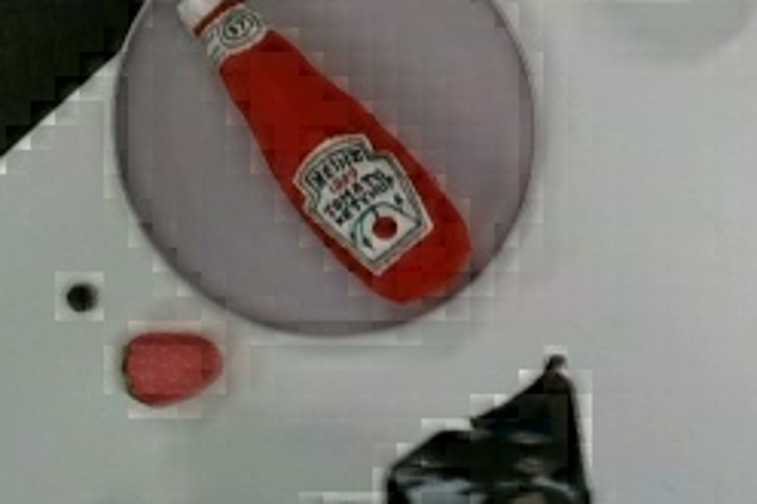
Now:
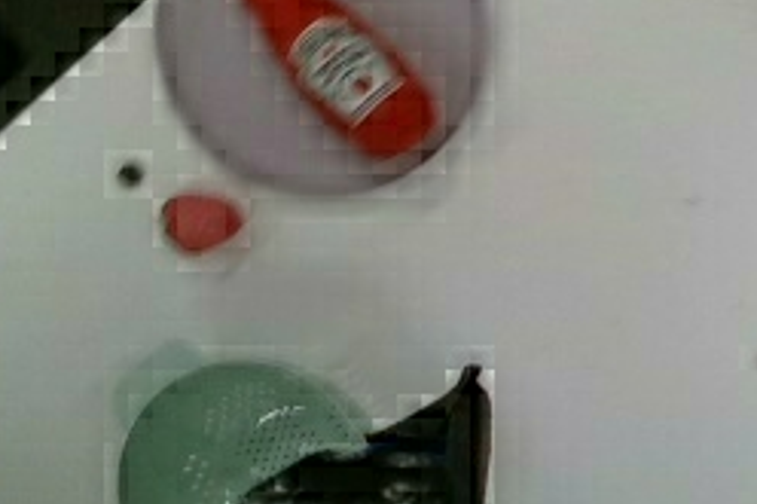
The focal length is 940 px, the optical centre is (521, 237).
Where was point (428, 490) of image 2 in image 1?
on the gripper
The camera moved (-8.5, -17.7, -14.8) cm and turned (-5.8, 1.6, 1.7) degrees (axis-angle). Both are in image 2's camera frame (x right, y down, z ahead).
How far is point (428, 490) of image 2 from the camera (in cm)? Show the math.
In image 1: it moves with the camera, so can't triangulate
Depth ≈ 11.5 cm
